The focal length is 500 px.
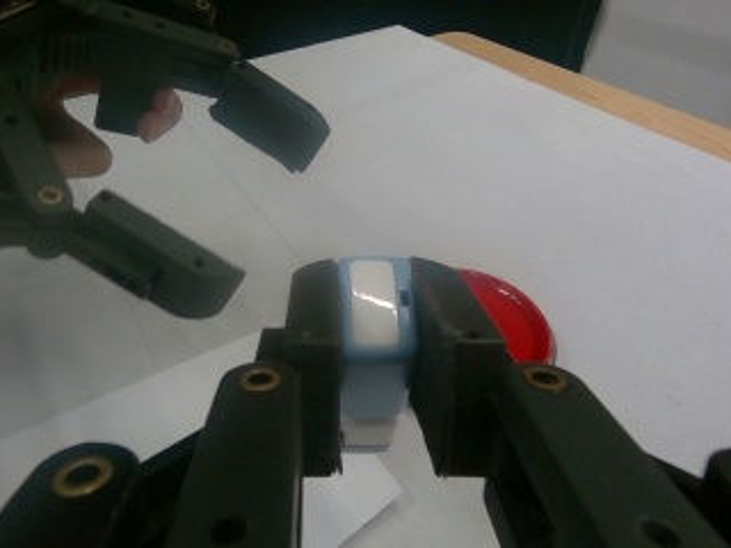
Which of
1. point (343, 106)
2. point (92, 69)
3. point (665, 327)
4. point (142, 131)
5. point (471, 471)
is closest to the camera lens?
point (471, 471)

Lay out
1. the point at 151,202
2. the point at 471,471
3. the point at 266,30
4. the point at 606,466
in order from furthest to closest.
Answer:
1. the point at 266,30
2. the point at 151,202
3. the point at 471,471
4. the point at 606,466

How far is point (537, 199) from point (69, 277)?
28.4 centimetres

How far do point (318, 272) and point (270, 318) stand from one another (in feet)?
0.504

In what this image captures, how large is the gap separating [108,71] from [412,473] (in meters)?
0.177

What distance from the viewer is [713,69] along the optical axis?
4.749 feet

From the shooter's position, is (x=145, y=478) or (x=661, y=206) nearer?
(x=145, y=478)

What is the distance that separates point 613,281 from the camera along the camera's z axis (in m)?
0.269

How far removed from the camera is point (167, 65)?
160 mm

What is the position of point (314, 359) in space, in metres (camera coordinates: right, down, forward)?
(-0.008, 0.013, 0.073)

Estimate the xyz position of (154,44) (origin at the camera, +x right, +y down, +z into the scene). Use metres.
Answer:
(-0.068, -0.074, 0.154)

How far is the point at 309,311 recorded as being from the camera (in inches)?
3.21

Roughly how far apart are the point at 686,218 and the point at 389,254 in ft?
0.604

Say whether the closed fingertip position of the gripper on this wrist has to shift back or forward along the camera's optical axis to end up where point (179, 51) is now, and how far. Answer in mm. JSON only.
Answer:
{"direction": "forward", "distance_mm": 45}

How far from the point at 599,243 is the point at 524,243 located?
0.140 ft

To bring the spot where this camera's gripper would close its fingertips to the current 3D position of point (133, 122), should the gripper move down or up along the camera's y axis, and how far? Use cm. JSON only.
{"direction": "up", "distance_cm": 6.3}

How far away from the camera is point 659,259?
0.284 metres

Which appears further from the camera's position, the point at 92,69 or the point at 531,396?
the point at 92,69

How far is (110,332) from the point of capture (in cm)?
23.4

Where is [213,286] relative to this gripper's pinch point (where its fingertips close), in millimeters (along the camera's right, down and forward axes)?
(-37, -3, 5)

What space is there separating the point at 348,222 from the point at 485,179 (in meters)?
0.104

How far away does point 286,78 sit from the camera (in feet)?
1.517

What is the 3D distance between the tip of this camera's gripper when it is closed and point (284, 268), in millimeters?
165

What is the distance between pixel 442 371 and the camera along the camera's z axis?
78 mm

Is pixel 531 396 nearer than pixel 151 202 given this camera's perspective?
Yes

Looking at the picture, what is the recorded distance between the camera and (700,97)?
1495 millimetres

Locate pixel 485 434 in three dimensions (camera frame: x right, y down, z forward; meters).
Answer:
(0.018, 0.025, 0.078)
